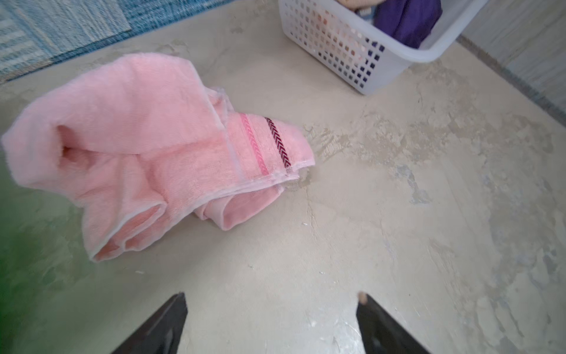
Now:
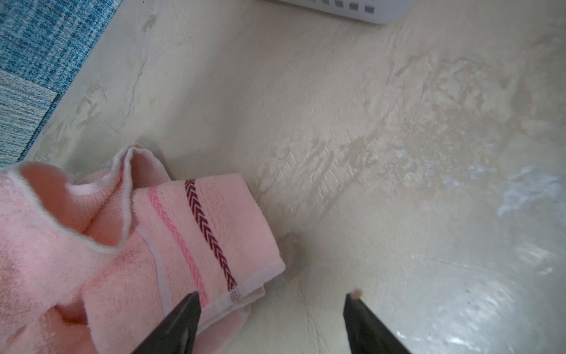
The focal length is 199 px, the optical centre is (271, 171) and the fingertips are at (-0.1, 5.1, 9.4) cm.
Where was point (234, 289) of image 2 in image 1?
[289, 167]
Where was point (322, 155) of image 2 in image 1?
[328, 136]
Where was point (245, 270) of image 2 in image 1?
[297, 159]
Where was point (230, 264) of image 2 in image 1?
[289, 156]
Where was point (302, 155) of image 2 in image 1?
[318, 132]
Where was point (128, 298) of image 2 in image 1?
[207, 164]
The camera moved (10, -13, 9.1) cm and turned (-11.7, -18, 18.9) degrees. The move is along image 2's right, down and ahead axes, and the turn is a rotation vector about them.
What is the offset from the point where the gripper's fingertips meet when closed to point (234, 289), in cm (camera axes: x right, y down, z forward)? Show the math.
In image 1: (289, 167)
Lens distortion: small
Without the rotation = (289, 167) rotated by (11.7, 18, -18.9) degrees = (347, 107)
Parallax in y = 107 - 289 = -182 px
Pixels from centre = 107 - 171 = -64 px
Depth = (focal length × move down - pixels from centre × move ahead) / parallax = (199 × (-13) - (-64) × 9.1) / (-182) = (-2587 - (-582.4)) / (-182) = -2004.6 / (-182) = 11.0 cm
Right of the camera ≈ -2.0 cm
Down from the camera ≈ 6.1 cm
From the fingertips = (right, down, depth) - fingertips = (-2.0, 6.1, 11.0) - (-0.1, 5.1, 9.4) = (-1.9, 1.0, 1.6) cm
If I closed now, would that point be between the fingertips? maybe
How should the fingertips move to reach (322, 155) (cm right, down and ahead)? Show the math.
In image 1: (328, 136)
Lens distortion: small
Without the rotation = (328, 136) rotated by (11.7, 18, -18.9) degrees = (385, 50)
Parallax in y = 50 - 155 = -105 px
Pixels from centre = 50 - 171 = -121 px
Depth = (focal length × move down - pixels from centre × move ahead) / parallax = (199 × (-13) - (-121) × 9.1) / (-105) = (-2587 - (-1101.1)) / (-105) = -1485.9 / (-105) = 14.2 cm
Right of the camera ≈ 3.7 cm
Down from the camera ≈ -1.0 cm
From the fingertips = (right, down, depth) - fingertips = (3.7, -1.0, 14.2) - (-0.1, 5.1, 9.4) = (3.8, -6.1, 4.8) cm
If I closed now, would that point be between the fingertips? no
